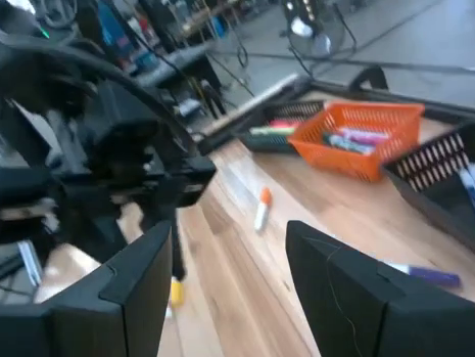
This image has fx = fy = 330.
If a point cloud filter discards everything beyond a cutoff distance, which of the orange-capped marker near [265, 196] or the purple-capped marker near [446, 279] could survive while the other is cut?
the purple-capped marker

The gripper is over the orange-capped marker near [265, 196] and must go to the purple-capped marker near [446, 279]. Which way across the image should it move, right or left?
right

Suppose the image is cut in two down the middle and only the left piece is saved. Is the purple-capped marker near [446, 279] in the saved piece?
no

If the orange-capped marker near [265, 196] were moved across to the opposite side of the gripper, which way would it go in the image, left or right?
left

